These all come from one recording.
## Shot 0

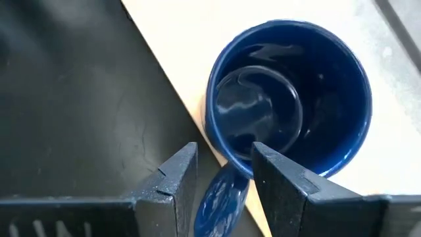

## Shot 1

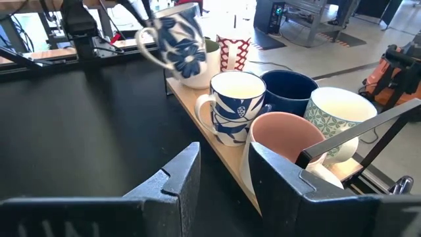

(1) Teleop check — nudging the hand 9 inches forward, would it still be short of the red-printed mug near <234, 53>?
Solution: Yes.
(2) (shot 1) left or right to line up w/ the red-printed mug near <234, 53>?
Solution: I'd say right.
